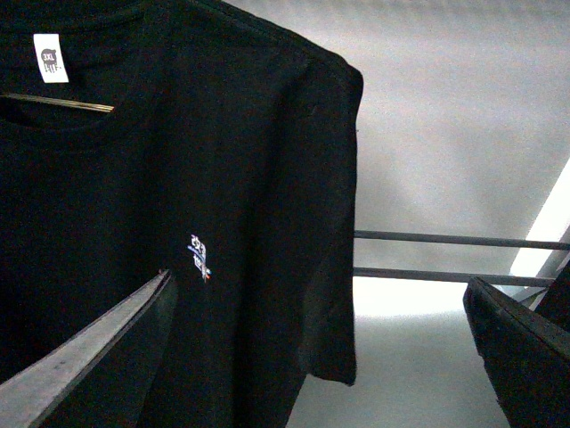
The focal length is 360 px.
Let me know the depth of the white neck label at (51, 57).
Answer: 21.9 cm
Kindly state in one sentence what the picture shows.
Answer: The picture shows a black garment hanging in front of a pale grey background, with the gripper's dark fingers visible at the lower edges.
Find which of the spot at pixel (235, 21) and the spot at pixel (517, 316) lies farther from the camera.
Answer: The spot at pixel (235, 21)
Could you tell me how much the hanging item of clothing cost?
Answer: The photo cannot show its price.
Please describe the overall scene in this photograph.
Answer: A dark garment hangs on the left, with a pale label inside its neckline and a small embroidered mark on its front. Behind it are a pale grey, softly lit surface and two dark horizontal bars. The dark fingers of a gripper reach in from the lower left and right edges.
